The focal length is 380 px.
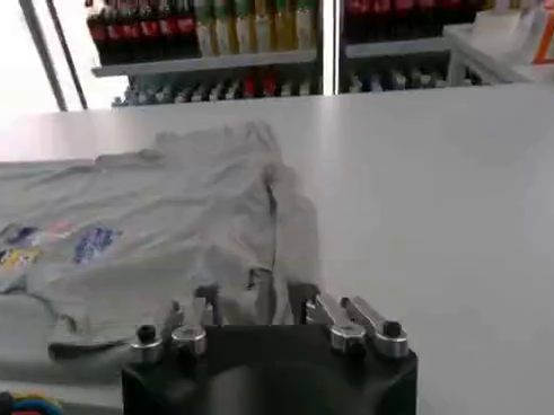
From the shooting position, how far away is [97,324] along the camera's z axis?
10.95 inches

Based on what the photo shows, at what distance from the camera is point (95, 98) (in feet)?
7.255

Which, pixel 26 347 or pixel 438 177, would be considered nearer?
pixel 26 347

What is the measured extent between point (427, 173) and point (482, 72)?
638 mm

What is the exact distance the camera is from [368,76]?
1507mm

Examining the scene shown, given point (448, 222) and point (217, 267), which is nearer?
point (217, 267)

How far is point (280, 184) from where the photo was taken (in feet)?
1.406

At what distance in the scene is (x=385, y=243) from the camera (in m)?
0.346

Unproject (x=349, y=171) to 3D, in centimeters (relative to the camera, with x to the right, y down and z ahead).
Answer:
(8.5, -4.2, 45.5)

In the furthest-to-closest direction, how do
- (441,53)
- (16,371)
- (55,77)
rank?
(55,77) > (441,53) > (16,371)

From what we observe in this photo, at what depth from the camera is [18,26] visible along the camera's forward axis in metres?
2.040

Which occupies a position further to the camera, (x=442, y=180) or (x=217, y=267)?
(x=442, y=180)

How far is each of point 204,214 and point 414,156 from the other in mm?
271

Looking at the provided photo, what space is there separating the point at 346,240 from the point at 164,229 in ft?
0.597

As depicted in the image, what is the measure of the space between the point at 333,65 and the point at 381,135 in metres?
0.844

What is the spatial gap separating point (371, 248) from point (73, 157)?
462 mm

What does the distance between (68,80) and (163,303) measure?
2.366 metres

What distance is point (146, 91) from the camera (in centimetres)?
154.8

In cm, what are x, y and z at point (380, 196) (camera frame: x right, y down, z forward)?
(10.9, -1.1, 40.8)

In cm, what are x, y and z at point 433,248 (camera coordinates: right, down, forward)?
(13.7, 3.6, 33.7)

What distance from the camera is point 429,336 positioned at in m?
0.261

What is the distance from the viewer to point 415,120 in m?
0.574

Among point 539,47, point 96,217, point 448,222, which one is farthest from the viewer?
point 539,47
